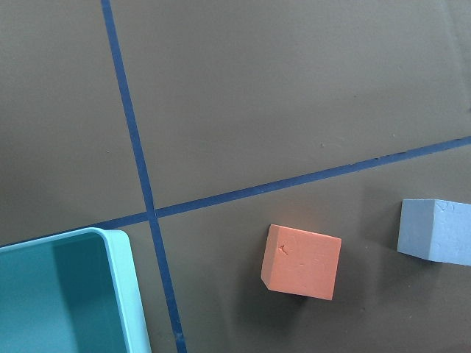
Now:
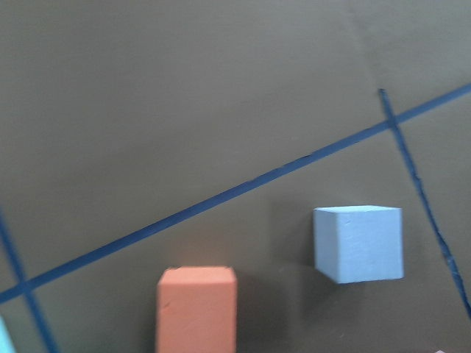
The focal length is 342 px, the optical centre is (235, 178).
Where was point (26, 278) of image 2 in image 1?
[153, 208]
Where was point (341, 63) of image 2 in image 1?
[444, 80]
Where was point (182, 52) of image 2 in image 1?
[312, 47]
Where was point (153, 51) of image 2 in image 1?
[289, 42]
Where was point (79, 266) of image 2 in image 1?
[198, 207]
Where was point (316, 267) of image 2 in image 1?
[398, 250]
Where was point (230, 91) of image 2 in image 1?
[347, 86]
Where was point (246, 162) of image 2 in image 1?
[350, 148]
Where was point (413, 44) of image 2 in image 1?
out of view
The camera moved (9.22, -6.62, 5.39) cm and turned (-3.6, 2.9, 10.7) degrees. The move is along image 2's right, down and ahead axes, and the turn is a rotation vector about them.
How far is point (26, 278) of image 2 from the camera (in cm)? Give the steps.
Same point in image 1: (153, 208)
Lens distortion: small
With the camera's turn undone = (153, 208) rotated by (3.6, -2.9, -10.7) degrees = (140, 203)
Parallax in x = 140 - 26 = 114 px
Pixels from centre = 140 - 235 = -95 px
Depth = (focal length * move right - pixels from centre * move ahead) / parallax = (342 * 9.22 - (-95) * 5.39) / 114 = (3153.24 - (-512.05)) / 114 = 3665.29 / 114 = 32.2 cm
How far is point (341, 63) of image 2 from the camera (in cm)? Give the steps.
Same point in image 1: (444, 80)
Lens distortion: small
With the camera's turn undone = (444, 80) rotated by (3.6, -2.9, -10.7) degrees = (402, 24)
Parallax in x = 402 - 341 = 61 px
Pixels from centre = 402 - 235 = 167 px
Depth = (focal length * move right - pixels from centre * move ahead) / parallax = (342 * 9.22 - 167 * 5.39) / 61 = (3153.24 - 900.13) / 61 = 2253.11 / 61 = 36.9 cm
